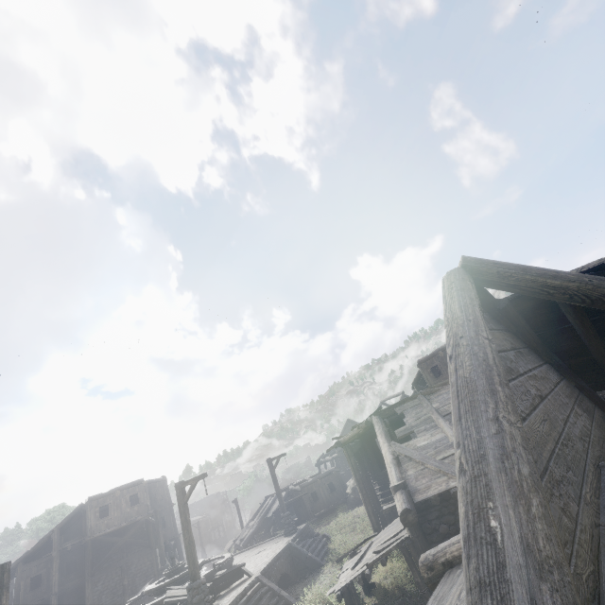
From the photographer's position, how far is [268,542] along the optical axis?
2083cm

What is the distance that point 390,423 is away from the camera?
19.4 m

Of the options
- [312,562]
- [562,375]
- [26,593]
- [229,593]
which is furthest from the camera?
[26,593]

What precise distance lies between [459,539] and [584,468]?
80.9 inches

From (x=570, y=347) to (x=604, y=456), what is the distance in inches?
89.1

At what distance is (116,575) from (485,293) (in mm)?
37210

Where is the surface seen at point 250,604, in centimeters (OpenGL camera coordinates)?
(-205, -1202, -1204)

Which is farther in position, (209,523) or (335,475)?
(209,523)

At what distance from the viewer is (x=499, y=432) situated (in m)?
1.96

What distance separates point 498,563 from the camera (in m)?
1.36

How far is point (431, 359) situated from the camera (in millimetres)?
25719

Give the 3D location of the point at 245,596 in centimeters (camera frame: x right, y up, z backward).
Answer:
(-235, -1208, -1241)

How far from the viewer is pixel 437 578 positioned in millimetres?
4367

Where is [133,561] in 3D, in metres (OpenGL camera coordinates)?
(-15.21, -23.30, -27.27)

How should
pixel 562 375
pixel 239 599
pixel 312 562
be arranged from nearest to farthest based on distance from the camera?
1. pixel 562 375
2. pixel 239 599
3. pixel 312 562

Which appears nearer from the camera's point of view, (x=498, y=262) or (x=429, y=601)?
(x=429, y=601)

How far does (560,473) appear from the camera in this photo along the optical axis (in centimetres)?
275

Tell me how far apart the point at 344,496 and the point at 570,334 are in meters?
34.1

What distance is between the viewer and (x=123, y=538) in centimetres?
2691

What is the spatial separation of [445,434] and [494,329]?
8.86 metres

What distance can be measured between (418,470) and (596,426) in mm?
6976

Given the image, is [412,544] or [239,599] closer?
[412,544]

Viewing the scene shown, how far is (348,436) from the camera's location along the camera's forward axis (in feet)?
51.8
